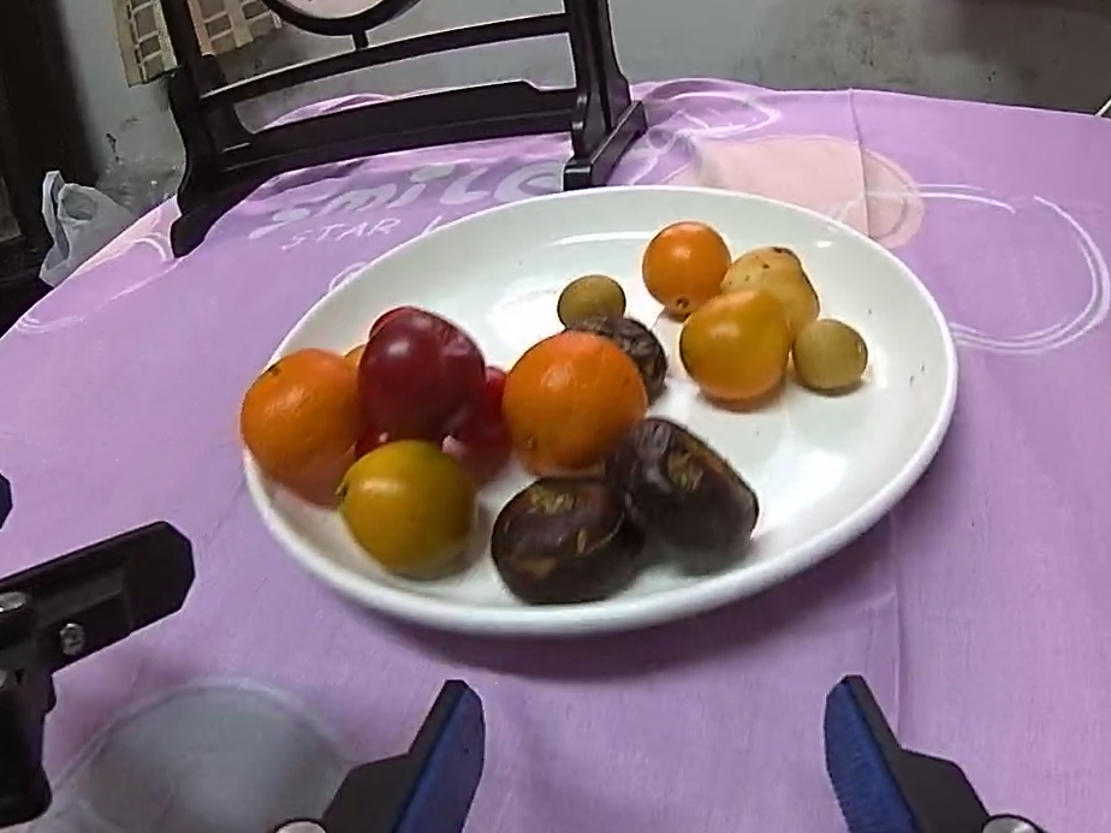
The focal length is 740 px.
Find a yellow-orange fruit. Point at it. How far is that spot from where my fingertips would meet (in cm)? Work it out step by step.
Where the fingertips would meet: at (666, 712), depth ≈ 12.9 cm
Yellow-orange fruit: at (407, 506), depth ≈ 19.3 cm
Ahead = object depth − fingertip depth = 19.3 − 12.9 = 6.4 cm
Right of the fingertips ≈ -7.0 cm
Down from the fingertips ≈ -3.7 cm
Total distance = √(ahead² + right² + down²) = √(6.4² + (-7.0)² + (-3.7)²) = 10.2 cm
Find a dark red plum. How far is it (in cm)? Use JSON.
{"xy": [420, 378], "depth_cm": 20.2}
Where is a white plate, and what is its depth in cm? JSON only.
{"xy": [910, 397], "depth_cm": 23.9}
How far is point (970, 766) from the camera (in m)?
0.163
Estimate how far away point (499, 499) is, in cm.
23.4
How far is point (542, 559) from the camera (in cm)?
19.0
